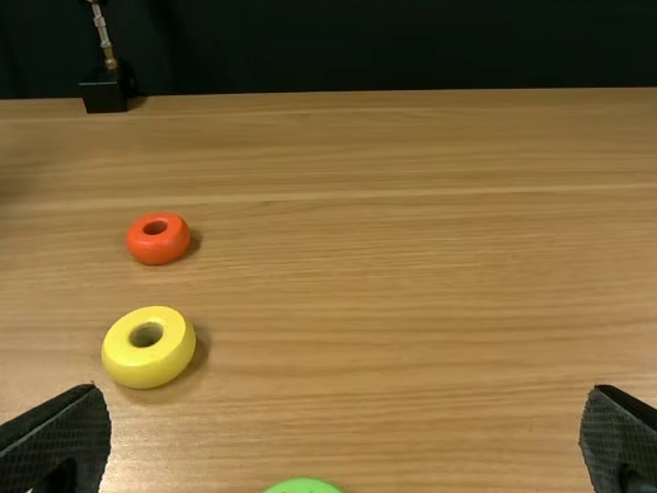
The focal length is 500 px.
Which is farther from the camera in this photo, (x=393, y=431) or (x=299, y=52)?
(x=299, y=52)

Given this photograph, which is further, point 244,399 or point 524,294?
point 524,294

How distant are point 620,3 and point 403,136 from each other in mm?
350

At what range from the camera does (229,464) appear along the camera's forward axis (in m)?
0.24

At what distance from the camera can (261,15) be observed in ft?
2.06

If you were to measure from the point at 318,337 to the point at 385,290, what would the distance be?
0.06 m

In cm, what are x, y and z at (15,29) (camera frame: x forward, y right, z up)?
(66.7, -42.4, 29.5)

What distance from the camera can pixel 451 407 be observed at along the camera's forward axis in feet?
0.84

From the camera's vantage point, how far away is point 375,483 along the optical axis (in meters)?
0.23

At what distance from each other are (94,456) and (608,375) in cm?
26.6

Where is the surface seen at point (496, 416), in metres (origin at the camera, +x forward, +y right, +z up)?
(0.252, 0.086, -0.087)

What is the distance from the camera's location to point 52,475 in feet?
0.27

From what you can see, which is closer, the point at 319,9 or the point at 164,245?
the point at 164,245

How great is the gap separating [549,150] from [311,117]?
0.808 ft

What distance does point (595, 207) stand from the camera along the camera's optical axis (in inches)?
15.48

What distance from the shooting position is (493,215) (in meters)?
0.39

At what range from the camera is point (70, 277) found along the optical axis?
1.123ft

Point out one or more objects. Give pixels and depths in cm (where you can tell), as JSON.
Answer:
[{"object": "dark backdrop", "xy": [453, 0], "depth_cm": 59.7}, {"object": "small orange ring", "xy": [156, 253]}, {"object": "yellow ring", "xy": [148, 364]}]
